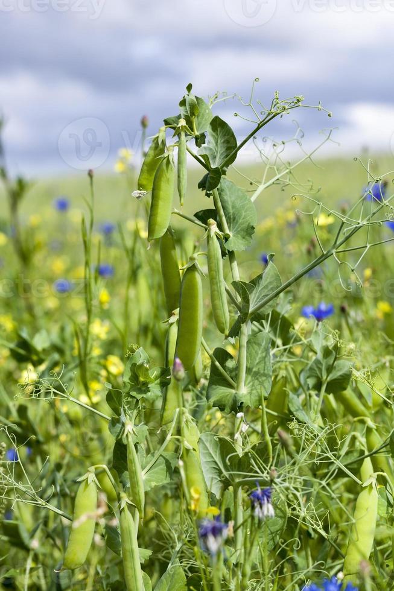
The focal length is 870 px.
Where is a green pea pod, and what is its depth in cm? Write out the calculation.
Location: (361, 525)
Endpoints: (352, 582), (368, 458)
Apparent span = √((368 - 352)² + (582 - 458)²) = 125 px
Real span ≈ 7.8 cm
Depth = focal length · real span / apparent span = 870 · 7.8 / 125 = 54.3 cm
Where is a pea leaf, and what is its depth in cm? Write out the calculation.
Location: (258, 369)
Endpoints: (255, 407), (260, 332)
Apparent span = √((260 - 255)² + (407 - 332)²) = 75 px
Real span ≈ 5.1 cm
Depth = focal length · real span / apparent span = 870 · 5.1 / 75 = 59.2 cm
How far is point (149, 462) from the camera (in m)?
0.565
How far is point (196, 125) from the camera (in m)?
0.570
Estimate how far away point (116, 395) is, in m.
0.565
